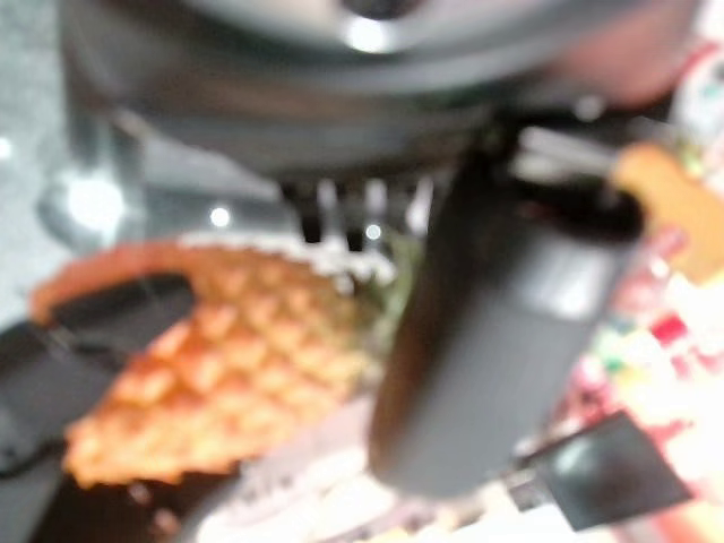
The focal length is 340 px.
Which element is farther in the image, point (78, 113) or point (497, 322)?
point (78, 113)

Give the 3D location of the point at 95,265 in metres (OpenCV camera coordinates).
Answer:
(-0.091, -0.006, 0.111)

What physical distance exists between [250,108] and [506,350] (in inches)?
2.43

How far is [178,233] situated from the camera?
240 millimetres

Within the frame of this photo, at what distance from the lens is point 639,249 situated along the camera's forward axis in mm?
55

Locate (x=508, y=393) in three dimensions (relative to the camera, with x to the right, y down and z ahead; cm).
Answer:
(2.7, 2.3, 7.2)

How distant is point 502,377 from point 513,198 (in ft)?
0.117

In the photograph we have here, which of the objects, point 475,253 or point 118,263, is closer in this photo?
point 475,253

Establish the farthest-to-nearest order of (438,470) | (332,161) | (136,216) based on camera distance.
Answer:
(136,216) → (438,470) → (332,161)

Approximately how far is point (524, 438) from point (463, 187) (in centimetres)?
6.2

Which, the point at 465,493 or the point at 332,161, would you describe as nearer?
the point at 332,161

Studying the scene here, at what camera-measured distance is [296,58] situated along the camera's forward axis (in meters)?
0.049

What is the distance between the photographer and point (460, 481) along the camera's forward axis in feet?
0.325

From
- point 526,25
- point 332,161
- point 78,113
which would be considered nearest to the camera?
point 526,25

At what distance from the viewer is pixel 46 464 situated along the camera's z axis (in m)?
0.095

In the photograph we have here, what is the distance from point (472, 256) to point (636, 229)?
0.085 ft

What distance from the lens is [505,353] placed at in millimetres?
66

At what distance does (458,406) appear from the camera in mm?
79

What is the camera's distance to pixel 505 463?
91 millimetres

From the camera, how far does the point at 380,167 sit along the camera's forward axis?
0.073 m

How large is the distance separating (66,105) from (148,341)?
0.409 feet

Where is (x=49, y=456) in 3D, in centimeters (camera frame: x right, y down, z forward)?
(-9.3, 4.8, 9.6)

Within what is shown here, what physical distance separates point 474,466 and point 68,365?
11.2 cm
